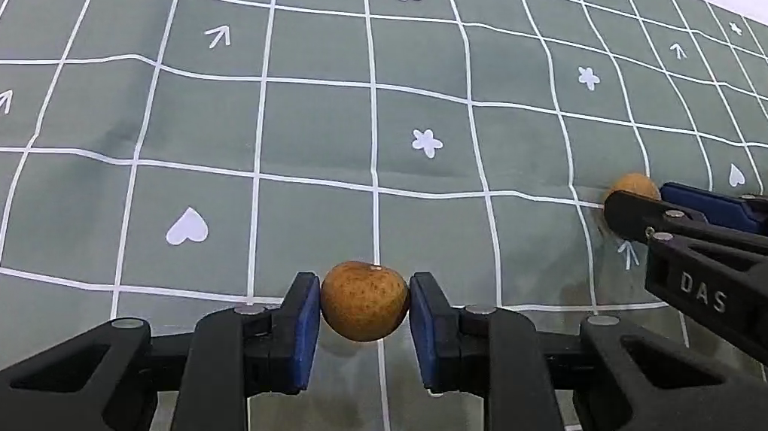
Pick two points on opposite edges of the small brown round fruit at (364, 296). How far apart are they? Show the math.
Real span: about 2.1 cm
Edge pixels: (359, 341), (368, 263)
Span in pixels = sqrt((368 - 359)^2 + (341 - 263)^2) = 79 px
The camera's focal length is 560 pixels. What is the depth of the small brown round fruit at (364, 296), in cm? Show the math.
Distance from the camera = focal length * real span / span in pixels = 560 * 2.1 / 79 = 14.9 cm
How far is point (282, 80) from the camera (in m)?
0.24
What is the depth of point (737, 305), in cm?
12.4
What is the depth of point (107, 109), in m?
0.21
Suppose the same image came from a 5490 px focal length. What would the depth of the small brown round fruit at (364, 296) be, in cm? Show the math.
Distance from the camera = focal length * real span / span in pixels = 5490 * 2.1 / 79 = 145.9 cm
